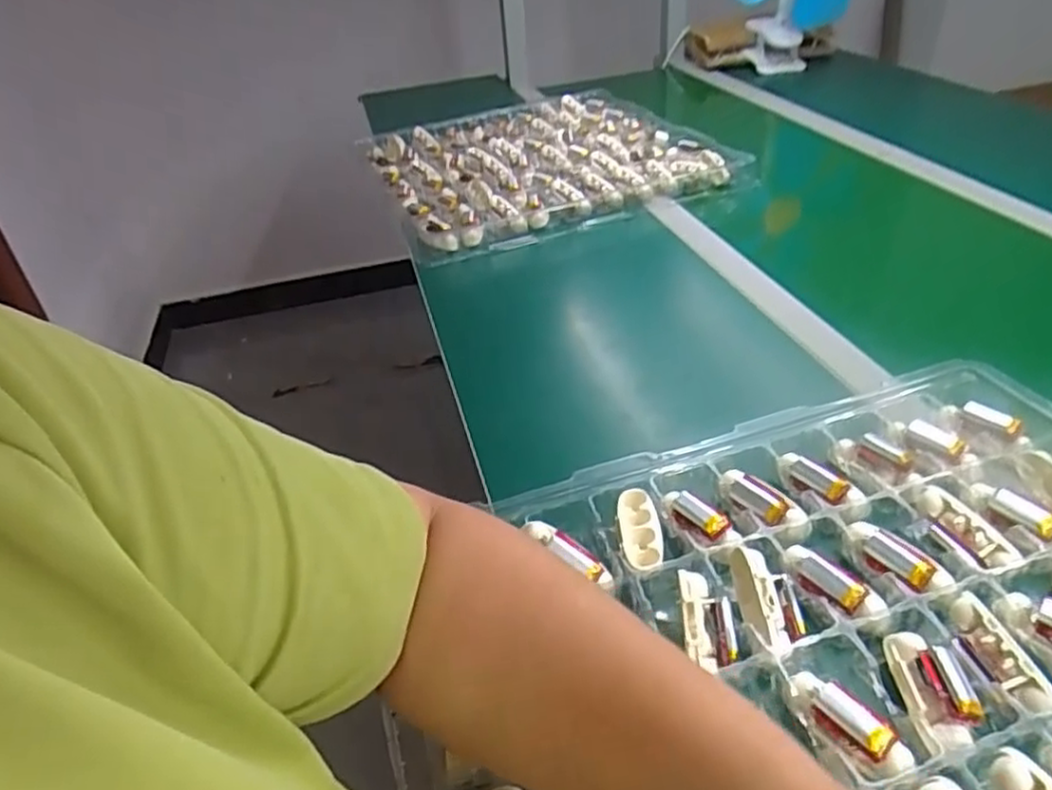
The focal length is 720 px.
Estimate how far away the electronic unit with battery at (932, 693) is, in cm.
34.9
